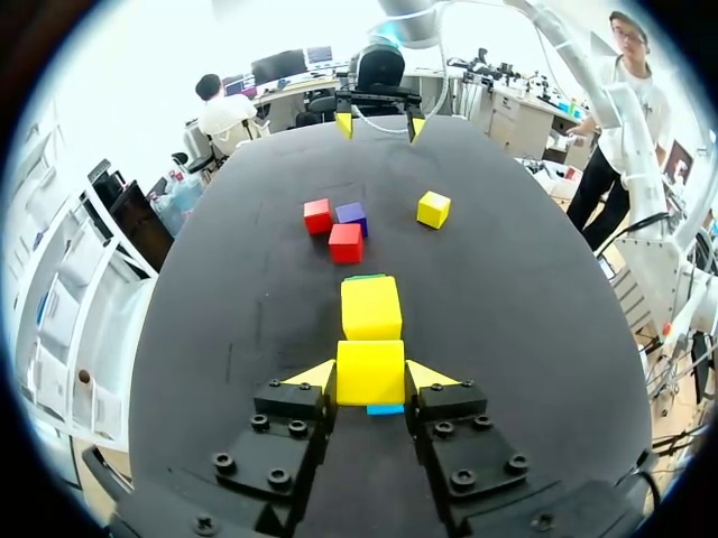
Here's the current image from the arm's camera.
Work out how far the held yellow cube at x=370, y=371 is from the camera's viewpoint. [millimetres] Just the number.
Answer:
94
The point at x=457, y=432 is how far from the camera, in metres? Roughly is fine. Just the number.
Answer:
0.06
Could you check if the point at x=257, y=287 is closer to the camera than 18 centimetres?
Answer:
No.
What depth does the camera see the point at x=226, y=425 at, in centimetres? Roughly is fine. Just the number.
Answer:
15
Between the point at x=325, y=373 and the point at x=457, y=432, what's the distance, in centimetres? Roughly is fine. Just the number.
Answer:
6
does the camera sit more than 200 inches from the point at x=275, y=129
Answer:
No.
